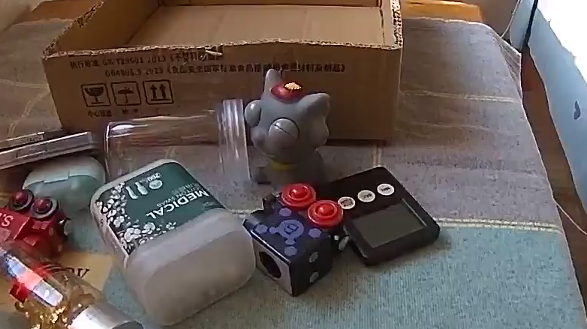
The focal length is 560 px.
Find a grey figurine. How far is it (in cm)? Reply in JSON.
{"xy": [285, 121], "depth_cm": 32.2}
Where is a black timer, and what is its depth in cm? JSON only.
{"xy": [386, 222], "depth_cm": 33.6}
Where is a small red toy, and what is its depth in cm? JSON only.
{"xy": [31, 219], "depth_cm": 30.0}
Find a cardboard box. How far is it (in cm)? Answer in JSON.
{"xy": [189, 30], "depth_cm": 51.9}
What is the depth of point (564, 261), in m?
0.328
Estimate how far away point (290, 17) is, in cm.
54.5
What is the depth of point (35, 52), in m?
0.503
